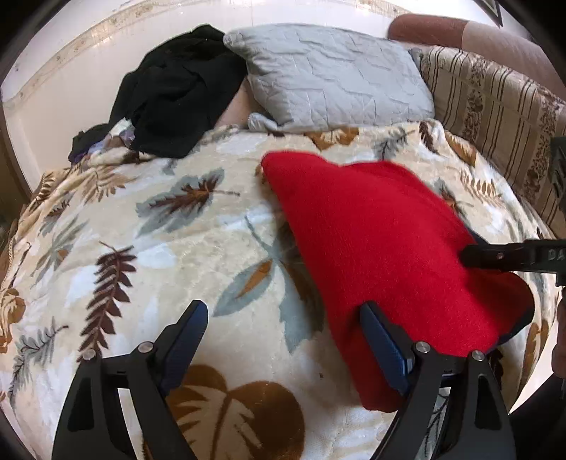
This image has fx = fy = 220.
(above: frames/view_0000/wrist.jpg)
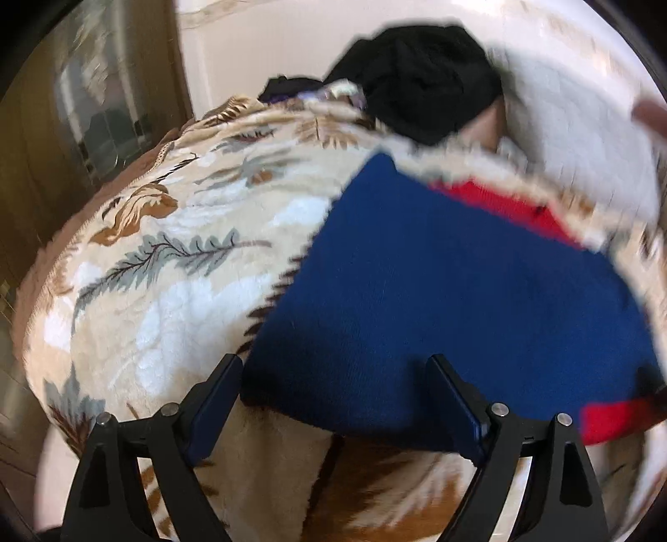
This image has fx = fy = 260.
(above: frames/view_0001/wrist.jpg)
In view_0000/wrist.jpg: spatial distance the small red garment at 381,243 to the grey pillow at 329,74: 445 millimetres
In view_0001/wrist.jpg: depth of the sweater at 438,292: 151 millimetres
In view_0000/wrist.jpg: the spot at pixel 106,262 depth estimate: 194 millimetres
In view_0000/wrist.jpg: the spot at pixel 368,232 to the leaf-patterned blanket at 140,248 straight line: 232 millimetres
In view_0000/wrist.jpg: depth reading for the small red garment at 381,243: 130 millimetres
